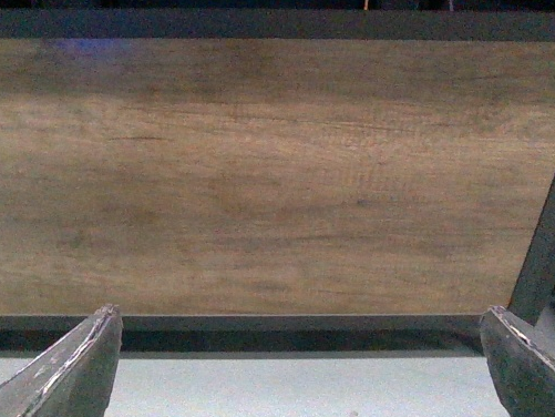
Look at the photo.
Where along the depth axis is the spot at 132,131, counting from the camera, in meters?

About 0.513 meters.

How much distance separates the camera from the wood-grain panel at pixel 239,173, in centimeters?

About 54.2 centimeters.

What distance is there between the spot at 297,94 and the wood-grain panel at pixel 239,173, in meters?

About 0.117 meters.

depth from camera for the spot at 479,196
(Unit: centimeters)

About 56.9 centimeters.

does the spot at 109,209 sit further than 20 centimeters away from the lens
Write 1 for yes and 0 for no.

1

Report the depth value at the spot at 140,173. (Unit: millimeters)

About 538 millimeters.

